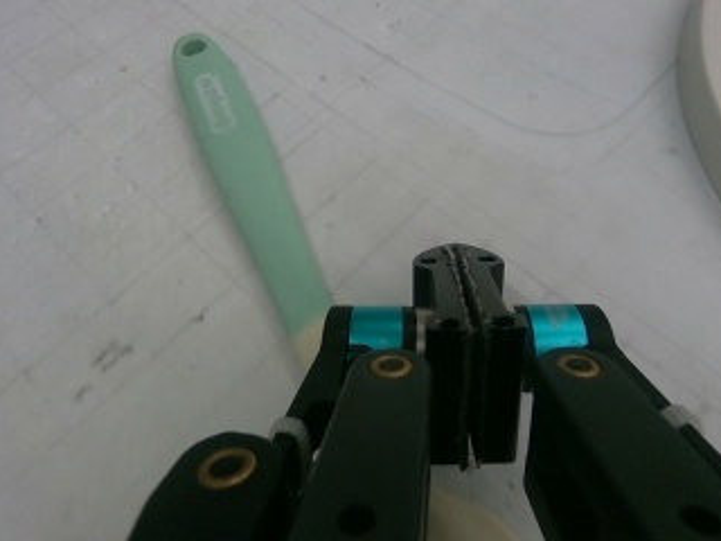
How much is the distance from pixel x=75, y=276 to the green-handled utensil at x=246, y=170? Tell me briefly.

A string stretched from pixel x=75, y=276 to the green-handled utensil at x=246, y=170 would measure 0.049 m.

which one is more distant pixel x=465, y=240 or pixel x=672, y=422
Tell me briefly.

Measured from the camera, the farther of pixel x=465, y=240 and pixel x=672, y=422 is pixel x=465, y=240.

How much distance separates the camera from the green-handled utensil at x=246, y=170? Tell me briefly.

Relative to the camera, the green-handled utensil at x=246, y=170 sits at a depth of 0.132 m.

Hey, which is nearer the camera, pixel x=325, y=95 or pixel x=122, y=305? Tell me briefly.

Checking pixel x=325, y=95 against pixel x=122, y=305, the one with less depth is pixel x=122, y=305.

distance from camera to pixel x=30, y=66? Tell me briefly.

The z-distance from the camera to pixel x=30, y=66 is 0.165 m.

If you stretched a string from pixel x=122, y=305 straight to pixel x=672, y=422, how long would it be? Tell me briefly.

From pixel x=122, y=305 to pixel x=672, y=422 it is 0.116 m.

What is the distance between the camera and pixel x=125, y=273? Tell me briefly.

Measured from the camera, pixel x=125, y=273 is 0.126 m away.

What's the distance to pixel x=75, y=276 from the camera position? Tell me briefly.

Measured from the camera, pixel x=75, y=276 is 0.128 m away.

